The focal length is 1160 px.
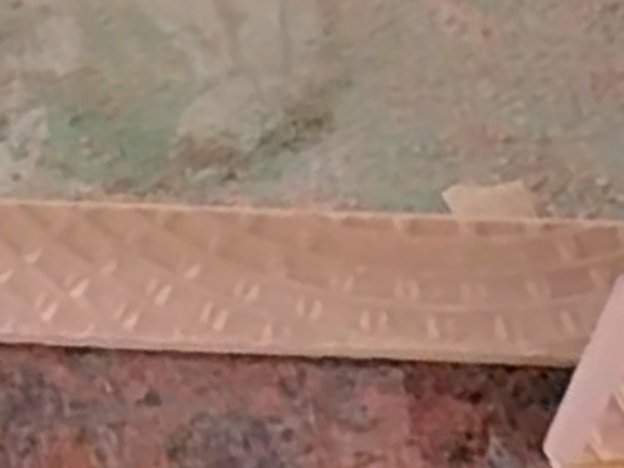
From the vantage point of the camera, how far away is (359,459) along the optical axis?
336 millimetres

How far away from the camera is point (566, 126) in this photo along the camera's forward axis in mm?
415

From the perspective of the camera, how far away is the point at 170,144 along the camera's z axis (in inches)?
16.10

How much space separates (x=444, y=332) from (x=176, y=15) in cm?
17.2

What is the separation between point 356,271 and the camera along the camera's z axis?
0.358 meters

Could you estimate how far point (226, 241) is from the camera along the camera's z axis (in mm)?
362

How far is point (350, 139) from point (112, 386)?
0.125 m

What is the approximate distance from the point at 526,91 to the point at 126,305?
0.551ft

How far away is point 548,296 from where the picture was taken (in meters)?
0.353

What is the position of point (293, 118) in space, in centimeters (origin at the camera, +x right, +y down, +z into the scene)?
(-0.7, -4.1, 41.4)

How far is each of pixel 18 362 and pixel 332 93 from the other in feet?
0.487

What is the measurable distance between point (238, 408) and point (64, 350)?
56 millimetres

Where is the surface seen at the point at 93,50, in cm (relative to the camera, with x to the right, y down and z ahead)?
(-8.3, -7.0, 43.3)

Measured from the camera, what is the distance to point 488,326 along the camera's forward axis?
349mm

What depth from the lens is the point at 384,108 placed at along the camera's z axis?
1.362ft

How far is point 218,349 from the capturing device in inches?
13.67

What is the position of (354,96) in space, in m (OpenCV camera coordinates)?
(0.015, -0.049, 0.418)

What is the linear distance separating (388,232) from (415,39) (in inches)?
3.93
